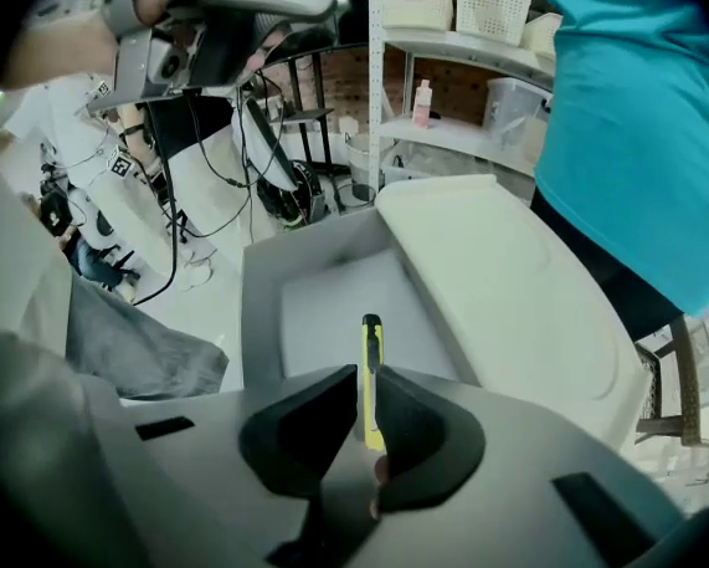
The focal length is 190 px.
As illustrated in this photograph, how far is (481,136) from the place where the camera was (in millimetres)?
670

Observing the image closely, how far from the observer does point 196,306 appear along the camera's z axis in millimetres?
974

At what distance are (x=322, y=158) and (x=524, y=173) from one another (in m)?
1.599

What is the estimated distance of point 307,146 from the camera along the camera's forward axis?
4.398ft

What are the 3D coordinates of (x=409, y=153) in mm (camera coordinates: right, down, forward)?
(322, -796, 970)

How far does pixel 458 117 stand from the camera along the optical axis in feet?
2.845

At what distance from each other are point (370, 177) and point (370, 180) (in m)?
0.022

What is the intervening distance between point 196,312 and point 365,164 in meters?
1.367

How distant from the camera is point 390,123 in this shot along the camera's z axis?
719 millimetres

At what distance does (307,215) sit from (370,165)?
49.1 cm

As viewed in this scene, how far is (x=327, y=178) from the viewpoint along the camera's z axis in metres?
1.437

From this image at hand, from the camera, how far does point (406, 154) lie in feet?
3.103

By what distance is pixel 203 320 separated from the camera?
928mm

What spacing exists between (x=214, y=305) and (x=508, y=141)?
1657 mm

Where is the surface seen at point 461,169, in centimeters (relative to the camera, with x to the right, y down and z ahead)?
(58.5, -63.8, 84.6)

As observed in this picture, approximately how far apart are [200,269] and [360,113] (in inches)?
64.27

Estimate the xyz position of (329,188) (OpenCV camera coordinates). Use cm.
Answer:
(-20.2, -74.6, 136.7)

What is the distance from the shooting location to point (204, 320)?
0.930 meters
